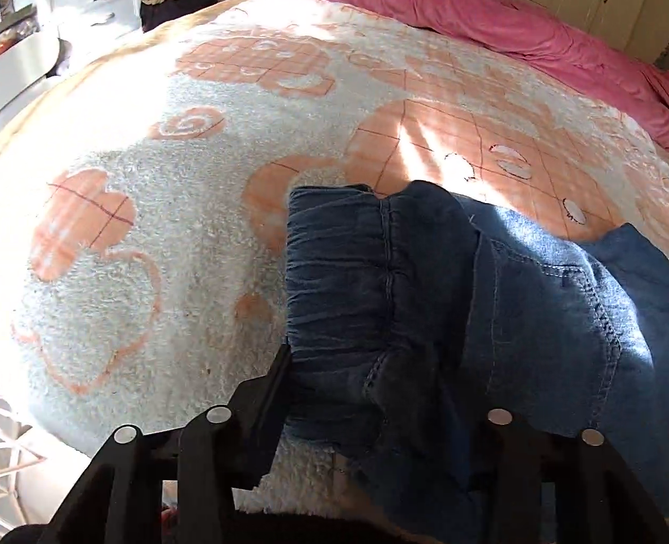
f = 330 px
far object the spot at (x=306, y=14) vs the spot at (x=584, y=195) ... spot at (x=306, y=14)
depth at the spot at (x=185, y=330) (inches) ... 5.5
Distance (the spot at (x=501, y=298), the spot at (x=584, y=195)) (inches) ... 9.0
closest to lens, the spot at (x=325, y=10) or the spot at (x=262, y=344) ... spot at (x=262, y=344)
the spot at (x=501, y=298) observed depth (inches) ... 5.0
